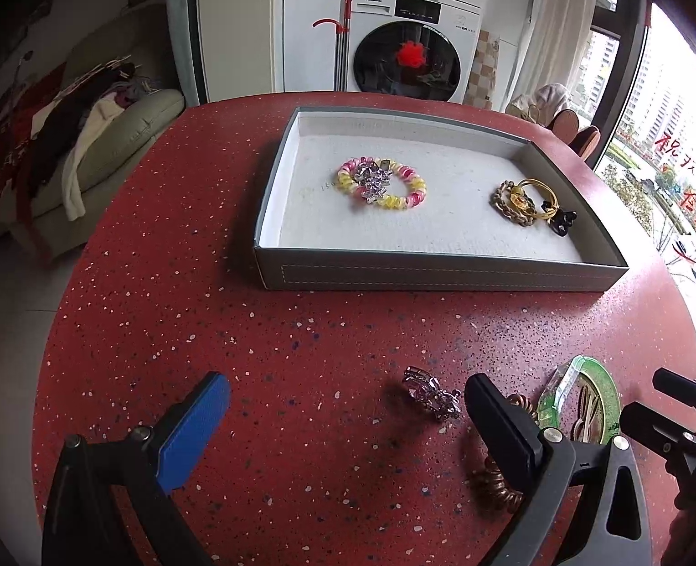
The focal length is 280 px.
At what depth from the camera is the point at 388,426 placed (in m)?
0.117

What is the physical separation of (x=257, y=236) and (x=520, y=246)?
189 millimetres

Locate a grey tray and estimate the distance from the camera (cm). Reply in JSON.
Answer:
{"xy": [434, 271], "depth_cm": 14.4}

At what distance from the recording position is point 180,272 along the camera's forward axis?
0.535 ft

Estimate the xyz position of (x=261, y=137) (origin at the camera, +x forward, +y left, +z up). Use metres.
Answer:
(0.278, 0.097, 0.165)

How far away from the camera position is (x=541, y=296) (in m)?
0.168

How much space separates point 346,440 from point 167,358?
0.345 feet

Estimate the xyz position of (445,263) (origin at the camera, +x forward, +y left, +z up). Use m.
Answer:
(0.138, -0.050, 0.010)

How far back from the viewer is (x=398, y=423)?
0.388 feet

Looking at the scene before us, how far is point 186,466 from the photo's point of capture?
2.49 inches

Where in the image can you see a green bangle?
(594, 392)

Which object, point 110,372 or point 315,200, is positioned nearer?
point 110,372

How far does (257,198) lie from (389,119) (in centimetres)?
16.7

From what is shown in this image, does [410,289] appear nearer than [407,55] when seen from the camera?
Yes

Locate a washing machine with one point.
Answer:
(411, 50)

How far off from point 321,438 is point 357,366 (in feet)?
0.130

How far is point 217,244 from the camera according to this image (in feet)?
0.585

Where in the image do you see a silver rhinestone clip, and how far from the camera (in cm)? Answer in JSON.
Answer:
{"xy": [432, 397], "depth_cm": 11.8}

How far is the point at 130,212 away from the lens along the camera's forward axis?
7.95 inches

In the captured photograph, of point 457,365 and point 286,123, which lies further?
point 286,123

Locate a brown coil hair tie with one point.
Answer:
(498, 479)

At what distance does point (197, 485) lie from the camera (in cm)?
9.2
